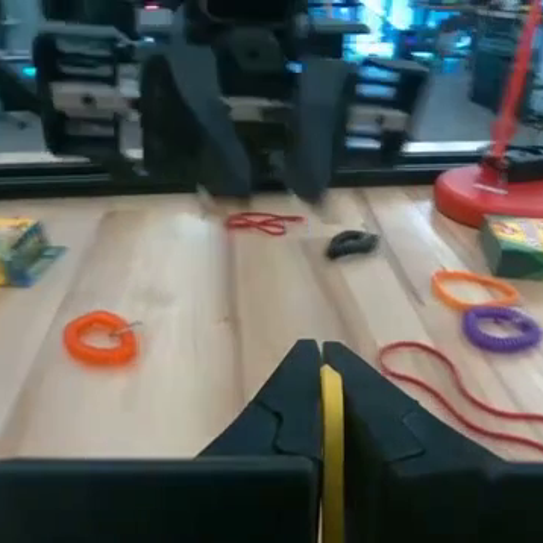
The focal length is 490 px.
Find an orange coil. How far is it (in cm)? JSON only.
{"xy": [507, 298], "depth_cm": 39.8}
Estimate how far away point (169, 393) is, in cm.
30.2
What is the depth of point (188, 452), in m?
0.26
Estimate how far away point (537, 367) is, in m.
0.32
